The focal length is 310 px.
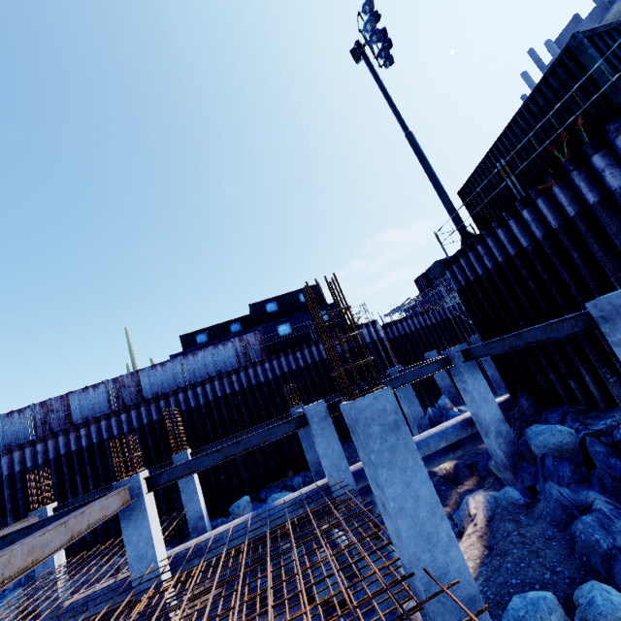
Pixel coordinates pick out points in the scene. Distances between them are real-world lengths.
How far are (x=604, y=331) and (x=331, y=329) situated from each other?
56.5ft

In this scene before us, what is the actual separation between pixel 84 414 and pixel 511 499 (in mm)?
21460

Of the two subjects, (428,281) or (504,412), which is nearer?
(504,412)

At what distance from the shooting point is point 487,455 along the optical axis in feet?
36.9

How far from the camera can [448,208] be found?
12414 millimetres

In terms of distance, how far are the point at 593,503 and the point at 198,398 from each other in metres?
16.4

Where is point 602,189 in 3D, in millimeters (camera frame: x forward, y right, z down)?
(7074, 6643, -2752)

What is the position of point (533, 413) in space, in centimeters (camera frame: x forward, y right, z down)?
(1016, 729, 338)

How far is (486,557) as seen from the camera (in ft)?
23.4

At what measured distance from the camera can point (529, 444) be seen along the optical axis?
848 cm

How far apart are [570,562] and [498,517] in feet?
7.04

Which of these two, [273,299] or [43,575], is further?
[273,299]

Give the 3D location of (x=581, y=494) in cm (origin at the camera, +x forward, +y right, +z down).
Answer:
(677, 591, 401)

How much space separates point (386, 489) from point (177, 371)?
1891cm

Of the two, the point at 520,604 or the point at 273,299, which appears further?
the point at 273,299

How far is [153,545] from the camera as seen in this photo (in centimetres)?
730

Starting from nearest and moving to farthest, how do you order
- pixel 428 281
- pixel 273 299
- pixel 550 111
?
pixel 550 111 < pixel 273 299 < pixel 428 281

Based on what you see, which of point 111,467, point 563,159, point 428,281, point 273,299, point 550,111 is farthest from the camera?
point 428,281

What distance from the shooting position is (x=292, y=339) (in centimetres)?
2170

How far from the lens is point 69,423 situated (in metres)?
18.3

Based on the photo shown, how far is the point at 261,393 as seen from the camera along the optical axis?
18047 millimetres

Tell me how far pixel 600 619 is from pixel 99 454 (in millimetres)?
19139

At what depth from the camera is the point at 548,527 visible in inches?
254
